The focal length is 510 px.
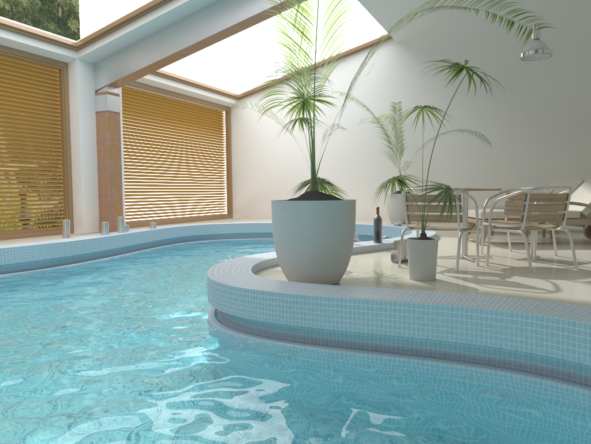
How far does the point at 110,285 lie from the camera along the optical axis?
5433mm

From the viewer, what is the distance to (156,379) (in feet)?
8.76

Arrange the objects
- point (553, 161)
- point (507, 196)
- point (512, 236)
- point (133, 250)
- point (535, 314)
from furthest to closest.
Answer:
point (553, 161)
point (133, 250)
point (512, 236)
point (507, 196)
point (535, 314)

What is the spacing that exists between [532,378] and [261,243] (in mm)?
7396

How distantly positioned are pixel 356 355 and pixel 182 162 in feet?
33.1

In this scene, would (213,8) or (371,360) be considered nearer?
(371,360)

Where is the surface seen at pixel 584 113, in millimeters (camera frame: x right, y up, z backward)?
(5849, 2203, -10363)

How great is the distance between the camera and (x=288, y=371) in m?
2.77

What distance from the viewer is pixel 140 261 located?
7.36 meters

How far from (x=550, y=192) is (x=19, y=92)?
8016 mm

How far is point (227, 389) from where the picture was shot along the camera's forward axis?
2.53 m

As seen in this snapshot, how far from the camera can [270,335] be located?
3420mm

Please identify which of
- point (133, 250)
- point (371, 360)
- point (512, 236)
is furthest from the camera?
point (133, 250)

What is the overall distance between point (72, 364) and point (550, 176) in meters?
10.3

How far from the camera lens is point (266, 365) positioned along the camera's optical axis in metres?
2.86

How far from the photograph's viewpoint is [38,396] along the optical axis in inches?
96.7

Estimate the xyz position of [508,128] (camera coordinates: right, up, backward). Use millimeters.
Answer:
(4559, 1998, -10971)

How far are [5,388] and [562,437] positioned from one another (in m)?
2.56

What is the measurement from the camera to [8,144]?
27.1 ft

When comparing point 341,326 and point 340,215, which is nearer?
point 341,326

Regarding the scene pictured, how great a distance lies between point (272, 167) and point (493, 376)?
1110cm

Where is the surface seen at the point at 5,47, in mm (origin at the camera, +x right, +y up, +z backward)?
(-4487, 2692, -7919)
